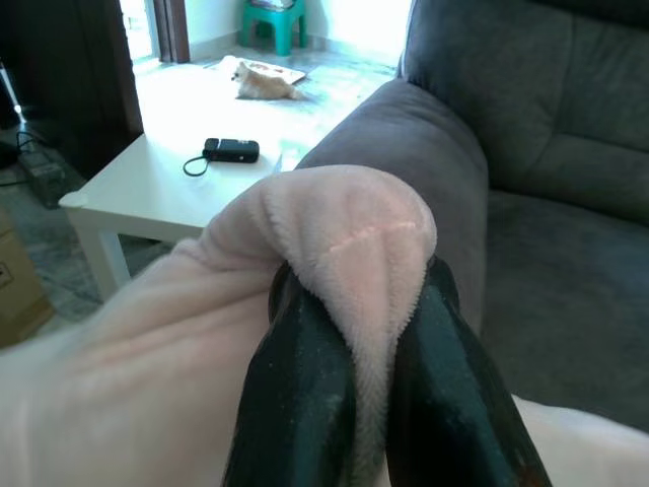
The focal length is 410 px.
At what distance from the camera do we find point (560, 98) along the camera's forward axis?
723 mm

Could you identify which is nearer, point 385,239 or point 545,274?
point 385,239

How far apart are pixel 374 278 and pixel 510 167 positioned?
820 mm

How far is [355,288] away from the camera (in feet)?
0.20

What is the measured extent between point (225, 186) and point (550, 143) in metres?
0.63

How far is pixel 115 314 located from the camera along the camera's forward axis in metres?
0.11

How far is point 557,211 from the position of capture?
776mm

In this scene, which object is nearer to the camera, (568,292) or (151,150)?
(568,292)

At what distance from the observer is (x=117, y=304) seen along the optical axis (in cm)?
11.6

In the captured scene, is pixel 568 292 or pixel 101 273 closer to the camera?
pixel 568 292

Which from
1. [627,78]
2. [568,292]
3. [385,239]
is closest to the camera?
[385,239]

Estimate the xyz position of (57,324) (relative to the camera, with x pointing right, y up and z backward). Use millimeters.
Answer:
(-628, -192, -943)

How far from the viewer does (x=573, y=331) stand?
0.49 metres

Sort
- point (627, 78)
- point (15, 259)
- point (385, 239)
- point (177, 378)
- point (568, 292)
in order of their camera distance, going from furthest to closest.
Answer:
point (15, 259)
point (627, 78)
point (568, 292)
point (177, 378)
point (385, 239)

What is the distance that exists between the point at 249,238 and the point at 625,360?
0.54 metres

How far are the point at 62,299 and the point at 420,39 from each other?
39.63 inches

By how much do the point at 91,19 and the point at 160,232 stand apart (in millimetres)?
492

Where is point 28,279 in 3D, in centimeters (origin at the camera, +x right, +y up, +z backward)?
(-63.6, -8.1, -86.5)

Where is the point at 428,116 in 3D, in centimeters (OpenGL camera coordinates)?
(17.3, 21.5, -69.7)

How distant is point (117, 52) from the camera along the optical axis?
2.787 ft

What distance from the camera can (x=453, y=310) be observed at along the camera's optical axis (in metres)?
0.06

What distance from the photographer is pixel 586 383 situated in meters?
0.45

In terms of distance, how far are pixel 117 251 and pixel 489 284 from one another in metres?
0.73
